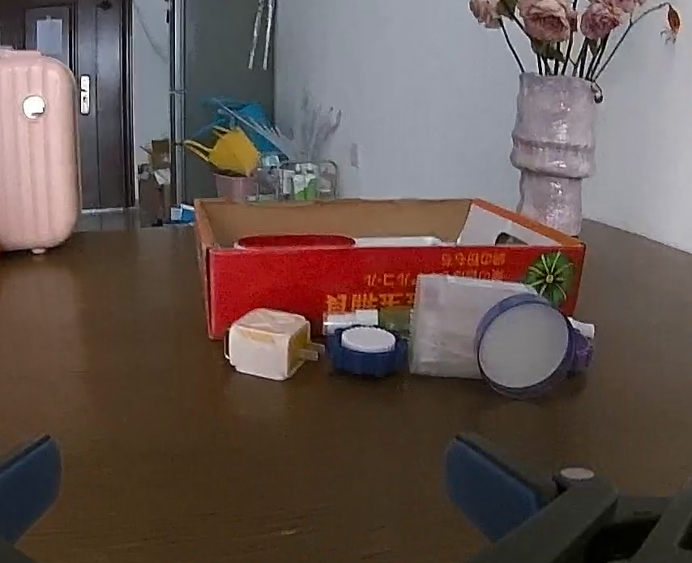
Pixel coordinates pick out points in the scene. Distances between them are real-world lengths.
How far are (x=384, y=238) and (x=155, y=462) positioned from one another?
45.0 centimetres

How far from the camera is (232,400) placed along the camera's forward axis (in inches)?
14.19

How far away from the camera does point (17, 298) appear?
1.663 ft

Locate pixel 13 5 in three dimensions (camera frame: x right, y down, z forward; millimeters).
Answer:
(-2584, -2257, 3959)

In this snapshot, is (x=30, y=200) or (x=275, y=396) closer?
(x=275, y=396)

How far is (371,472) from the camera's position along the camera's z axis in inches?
11.76

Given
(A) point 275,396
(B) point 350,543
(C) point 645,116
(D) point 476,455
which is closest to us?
(D) point 476,455

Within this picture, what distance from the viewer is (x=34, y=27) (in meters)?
4.08

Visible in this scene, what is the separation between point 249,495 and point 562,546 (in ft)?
0.73

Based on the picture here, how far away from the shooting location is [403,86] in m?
1.83

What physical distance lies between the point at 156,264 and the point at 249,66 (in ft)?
9.23

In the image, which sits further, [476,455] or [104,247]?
[104,247]

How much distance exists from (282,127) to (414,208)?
258.5cm

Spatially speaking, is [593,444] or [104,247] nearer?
[593,444]

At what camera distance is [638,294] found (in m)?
0.63

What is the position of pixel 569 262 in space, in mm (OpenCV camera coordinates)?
(198, -17, 509)

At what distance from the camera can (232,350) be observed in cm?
39.6

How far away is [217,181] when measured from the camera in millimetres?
3070

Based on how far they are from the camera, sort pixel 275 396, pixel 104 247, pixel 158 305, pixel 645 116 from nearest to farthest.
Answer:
pixel 275 396 < pixel 158 305 < pixel 104 247 < pixel 645 116

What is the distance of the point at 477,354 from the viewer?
38.3cm

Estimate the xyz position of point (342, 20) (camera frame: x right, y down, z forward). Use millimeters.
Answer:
(10, -1020, 2230)

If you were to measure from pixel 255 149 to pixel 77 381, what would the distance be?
2.55m

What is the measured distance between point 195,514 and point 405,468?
4.35 inches
